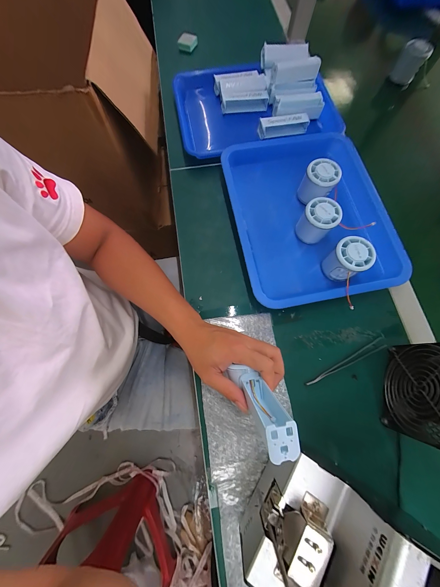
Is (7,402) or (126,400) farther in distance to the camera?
(126,400)

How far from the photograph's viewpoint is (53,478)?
0.87 metres

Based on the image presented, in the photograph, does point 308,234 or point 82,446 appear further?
point 82,446

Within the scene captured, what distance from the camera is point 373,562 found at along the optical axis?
16.5 cm

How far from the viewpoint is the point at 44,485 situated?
866mm

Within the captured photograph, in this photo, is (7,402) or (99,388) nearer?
(7,402)

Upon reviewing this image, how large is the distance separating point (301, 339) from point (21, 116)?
2.207 feet

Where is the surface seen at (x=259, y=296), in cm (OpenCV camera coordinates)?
(6.2, 0.4, 33.4)

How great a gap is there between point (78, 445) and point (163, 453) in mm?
366

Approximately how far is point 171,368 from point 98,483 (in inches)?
31.63

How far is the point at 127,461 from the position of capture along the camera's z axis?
35.33 inches

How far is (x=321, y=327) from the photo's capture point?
13.69 inches

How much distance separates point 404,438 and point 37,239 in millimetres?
527

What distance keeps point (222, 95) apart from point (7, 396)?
24.77 inches

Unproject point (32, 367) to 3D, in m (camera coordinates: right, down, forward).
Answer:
(-0.199, 0.079, 0.225)

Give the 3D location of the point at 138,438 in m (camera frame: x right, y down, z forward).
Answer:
(-0.362, 0.642, 0.943)

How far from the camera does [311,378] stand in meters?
0.32

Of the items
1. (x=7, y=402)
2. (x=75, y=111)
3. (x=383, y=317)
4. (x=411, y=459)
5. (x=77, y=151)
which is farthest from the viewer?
(x=77, y=151)

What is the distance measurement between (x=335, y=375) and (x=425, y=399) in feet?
0.32

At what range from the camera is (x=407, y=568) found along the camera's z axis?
151 millimetres

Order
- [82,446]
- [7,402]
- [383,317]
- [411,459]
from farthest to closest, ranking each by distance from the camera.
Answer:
1. [82,446]
2. [383,317]
3. [411,459]
4. [7,402]

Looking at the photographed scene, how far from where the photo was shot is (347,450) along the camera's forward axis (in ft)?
0.95

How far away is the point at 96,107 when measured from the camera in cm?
38.1
